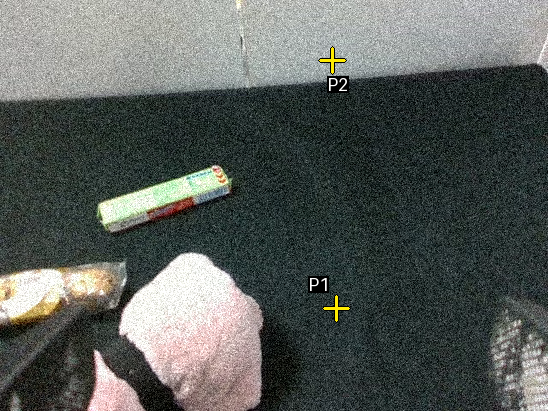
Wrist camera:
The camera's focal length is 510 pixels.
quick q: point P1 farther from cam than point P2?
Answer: no
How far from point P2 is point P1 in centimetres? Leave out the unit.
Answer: 36.3
